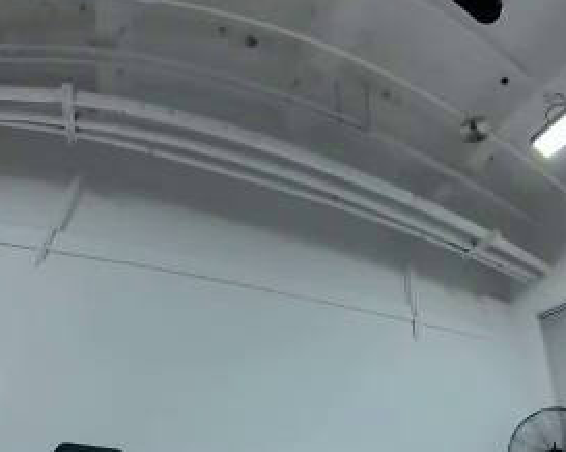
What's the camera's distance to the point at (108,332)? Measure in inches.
59.8 in
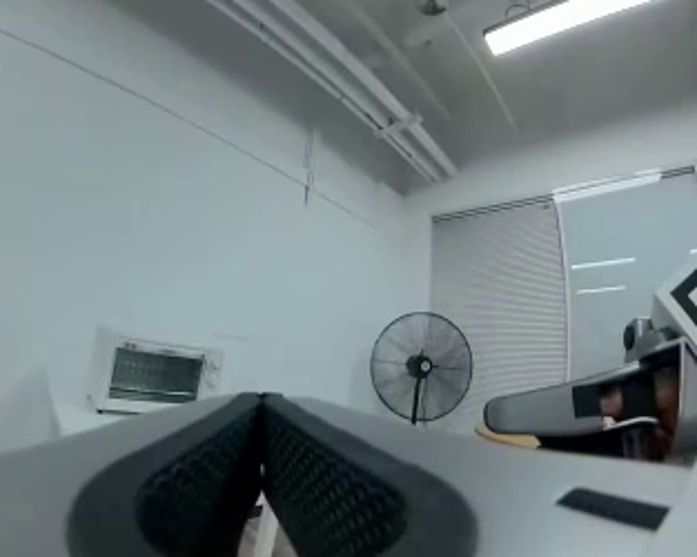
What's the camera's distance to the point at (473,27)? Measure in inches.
94.4 in
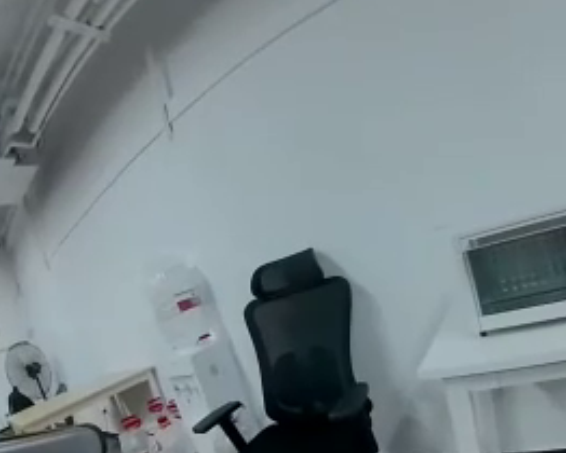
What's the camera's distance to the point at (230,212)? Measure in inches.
66.3 in
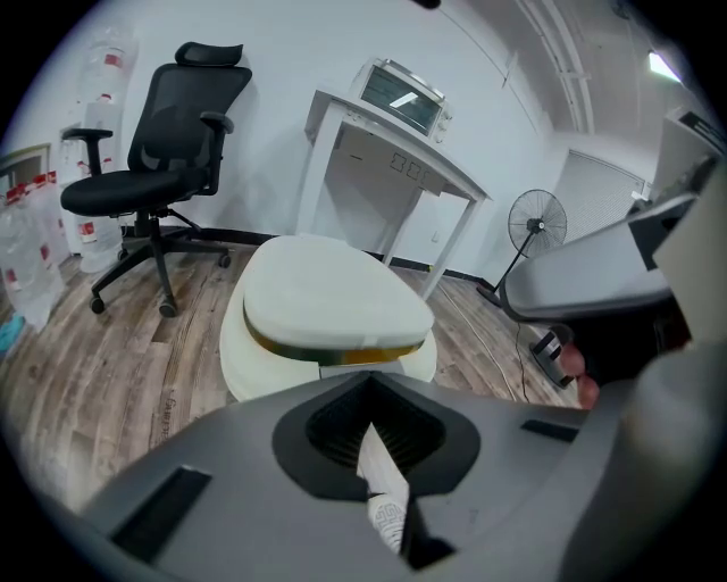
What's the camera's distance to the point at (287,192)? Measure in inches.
34.1 in
